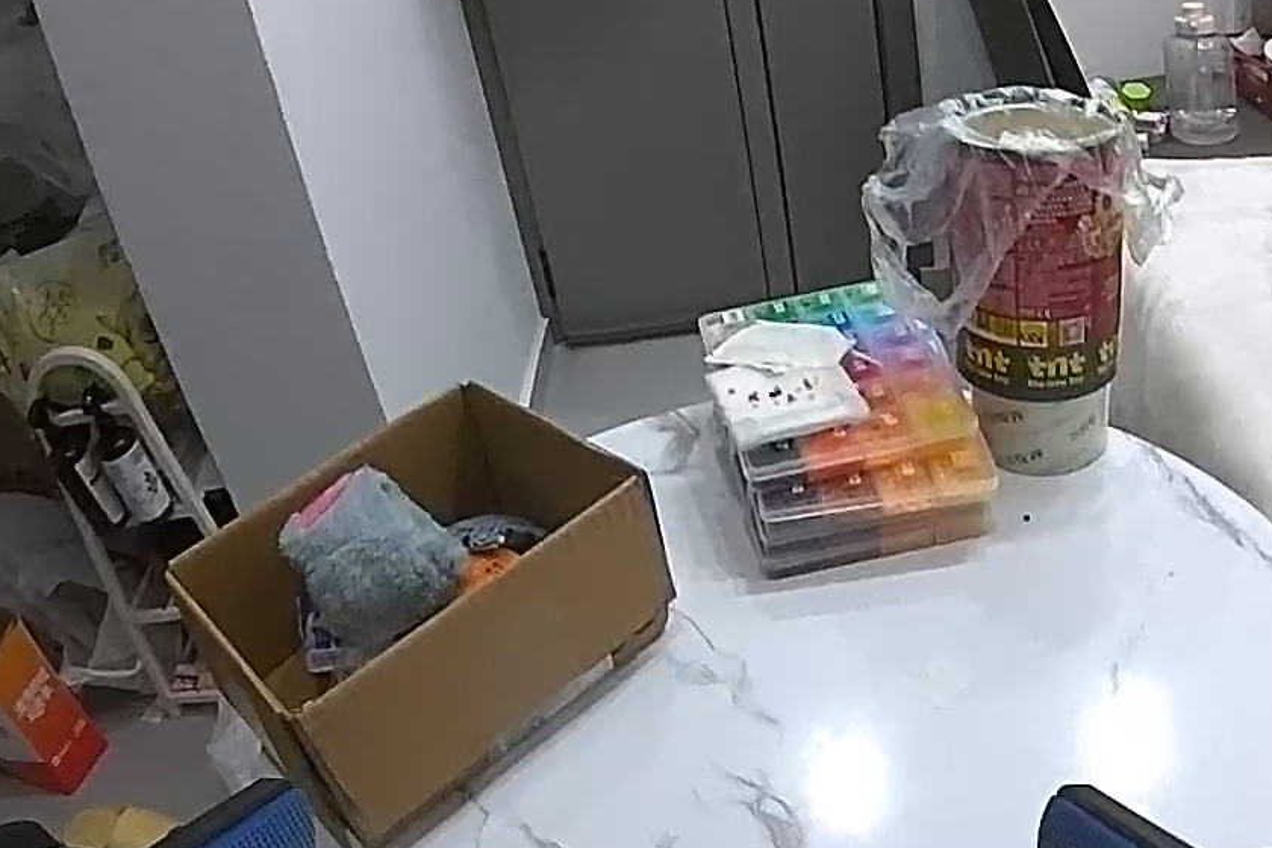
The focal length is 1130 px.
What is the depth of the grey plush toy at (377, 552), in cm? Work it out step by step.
True size: about 7.1 cm
Edges: (312, 605), (427, 514)
Size in the image = sqrt((427 - 312)^2 + (605 - 514)^2) = 147 px
Distance from the camera = focal length * true size / size in the image = 1130 * 7.1 / 147 = 54.6 cm
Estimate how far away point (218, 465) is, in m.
1.352
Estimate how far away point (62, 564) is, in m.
1.483
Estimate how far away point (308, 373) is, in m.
1.272
